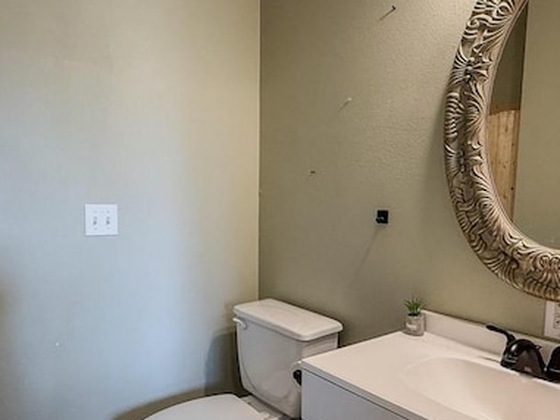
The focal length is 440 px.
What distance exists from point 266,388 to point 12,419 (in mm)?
878

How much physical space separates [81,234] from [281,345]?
822mm

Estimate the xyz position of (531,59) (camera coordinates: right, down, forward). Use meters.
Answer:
(0.65, -0.38, 1.17)

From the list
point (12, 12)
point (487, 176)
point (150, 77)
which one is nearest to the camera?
point (487, 176)

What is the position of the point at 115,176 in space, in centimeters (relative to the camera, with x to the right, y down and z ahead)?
(-61, -12, 164)

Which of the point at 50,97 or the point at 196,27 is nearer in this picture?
the point at 50,97

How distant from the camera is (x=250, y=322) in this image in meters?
1.72

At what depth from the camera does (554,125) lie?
1.13m

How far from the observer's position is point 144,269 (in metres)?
1.72

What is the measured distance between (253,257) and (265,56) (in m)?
0.90

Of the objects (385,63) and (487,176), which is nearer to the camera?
(487,176)

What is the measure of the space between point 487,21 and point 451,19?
126 mm

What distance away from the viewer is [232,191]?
1.96 meters

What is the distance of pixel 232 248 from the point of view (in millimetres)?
1972

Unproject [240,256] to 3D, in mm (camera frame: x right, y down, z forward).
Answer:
(-181, 215, 2001)

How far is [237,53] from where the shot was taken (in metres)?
1.96

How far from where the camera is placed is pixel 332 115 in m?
1.69

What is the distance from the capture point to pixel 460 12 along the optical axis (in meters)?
1.30

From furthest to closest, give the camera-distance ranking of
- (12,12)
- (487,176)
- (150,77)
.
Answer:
(150,77)
(12,12)
(487,176)

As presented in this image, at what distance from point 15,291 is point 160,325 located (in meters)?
0.54

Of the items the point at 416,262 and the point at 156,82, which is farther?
the point at 156,82

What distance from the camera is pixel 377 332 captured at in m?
1.53

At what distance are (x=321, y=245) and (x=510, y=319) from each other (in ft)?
2.43
